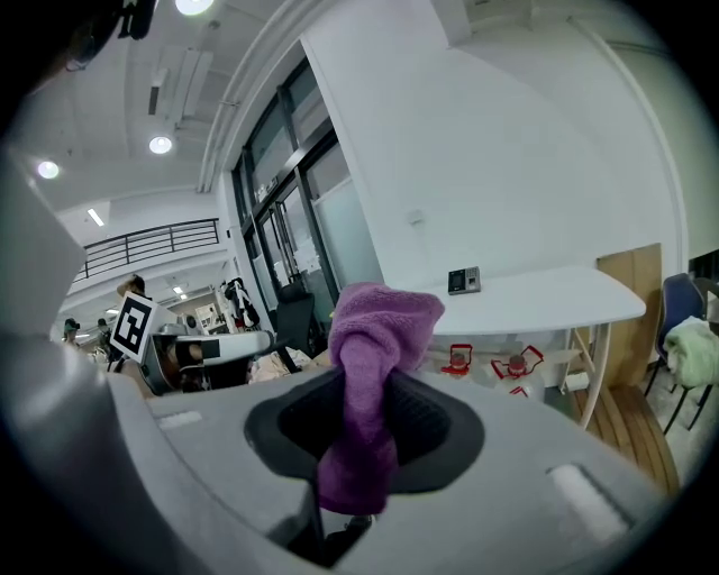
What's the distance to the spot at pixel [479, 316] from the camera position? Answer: 20 inches
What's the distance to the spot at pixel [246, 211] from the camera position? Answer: 130 inches
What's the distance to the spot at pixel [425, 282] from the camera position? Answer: 46 inches
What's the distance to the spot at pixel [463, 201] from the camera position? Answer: 35 inches
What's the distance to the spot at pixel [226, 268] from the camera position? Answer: 162 inches
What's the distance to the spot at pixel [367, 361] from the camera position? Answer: 4 inches
